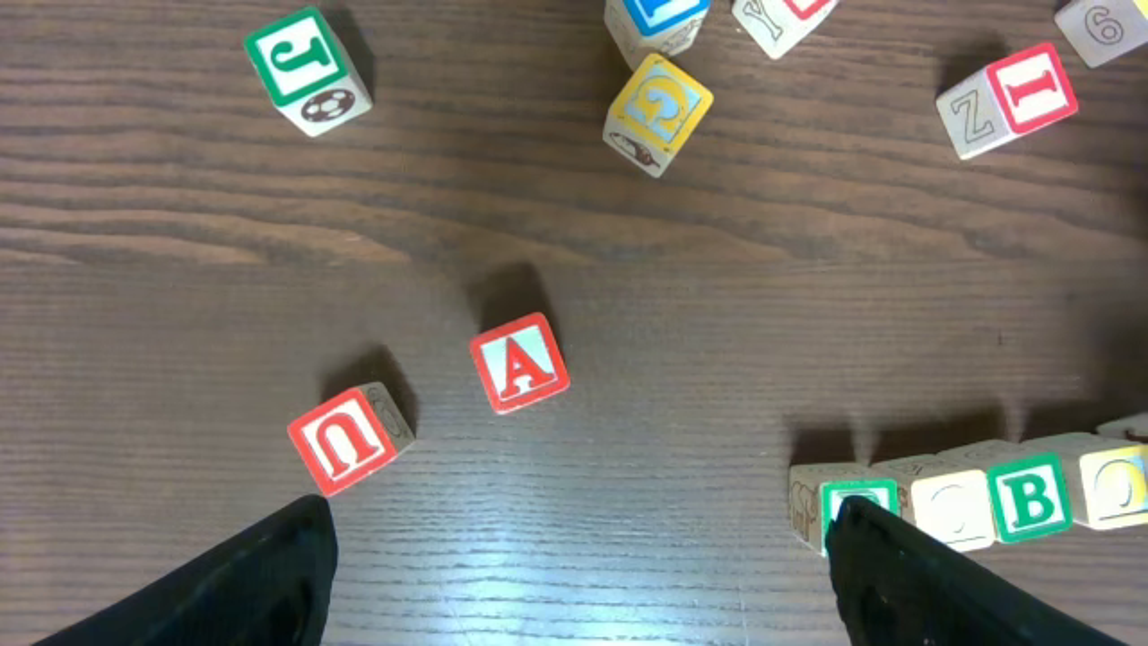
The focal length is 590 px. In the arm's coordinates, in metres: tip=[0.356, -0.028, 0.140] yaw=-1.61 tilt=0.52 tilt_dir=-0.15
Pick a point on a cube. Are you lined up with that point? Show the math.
Cube: at (519, 361)
Where the gripper would land: (552, 425)
Error right in the image ≈ -0.012 m
Error up in the image ≈ 0.027 m
Image right, in the arm's axes = (cos(yaw), sin(yaw)) = (cos(-1.61), sin(-1.61)) = (-0.039, -0.999)
Image up, in the arm's axes = (-sin(yaw), cos(yaw)) = (0.999, -0.039)
Move = error right × image right + error up × image up = -0.012 × (-0.039, -0.999) + 0.027 × (0.999, -0.039) = (0.027, 0.011) m
New position = tip + move = (0.356, -0.028) + (0.027, 0.011) = (0.383, -0.017) m
Length of the move = √(0.027² + 0.011²) = 0.029 m
Lined up (within 0.02 m)? 0.029 ≥ 0.02, so no
